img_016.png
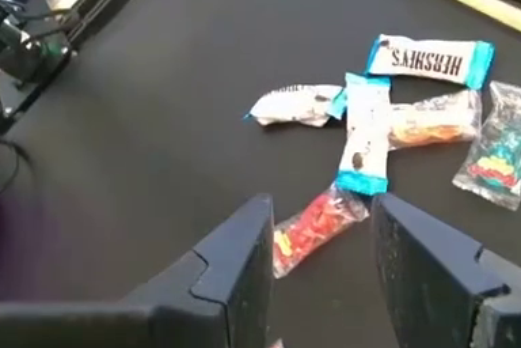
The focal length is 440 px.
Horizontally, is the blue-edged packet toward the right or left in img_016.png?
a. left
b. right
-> b.
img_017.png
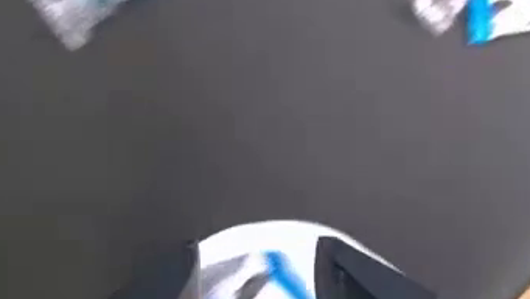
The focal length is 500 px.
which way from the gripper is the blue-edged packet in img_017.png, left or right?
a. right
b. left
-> a.
